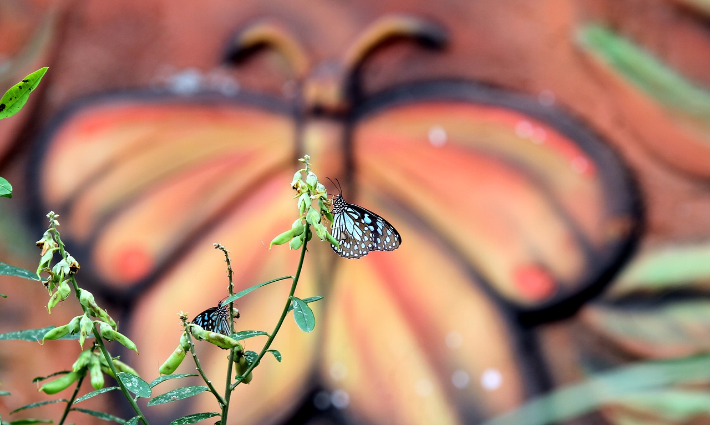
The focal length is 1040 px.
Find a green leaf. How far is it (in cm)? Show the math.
Pixel: (253, 288)
Opposite edges: (222, 303), (292, 276)
Size in pixels = sqrt((292 - 222)^2 + (303 - 276)^2) = 75 px
Actual size ≈ 4.8 cm
Distance from the camera = focal length * actual size / size in pixels = 1040 * 4.8 / 75 = 66.6 cm
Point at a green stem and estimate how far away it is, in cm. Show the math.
Pixel: (283, 313)
Opposite edges: (233, 388), (309, 227)
Size in pixels = sqrt((309 - 233)^2 + (388 - 227)^2) = 178 px
Actual size ≈ 11.3 cm
Distance from the camera = focal length * actual size / size in pixels = 1040 * 11.3 / 178 = 66.0 cm
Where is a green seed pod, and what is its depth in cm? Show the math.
Pixel: (60, 383)
Opposite edges: (39, 390), (82, 373)
Size in pixels = sqrt((82 - 39)^2 + (390 - 373)^2) = 46 px
Actual size ≈ 2.8 cm
Distance from the camera = focal length * actual size / size in pixels = 1040 * 2.8 / 46 = 63.3 cm
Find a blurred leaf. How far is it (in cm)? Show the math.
Pixel: (177, 394)
Opposite edges: (147, 403), (207, 387)
Size in pixels = sqrt((207 - 147)^2 + (403 - 387)^2) = 62 px
Actual size ≈ 4.0 cm
Distance from the camera = focal length * actual size / size in pixels = 1040 * 4.0 / 62 = 67.1 cm
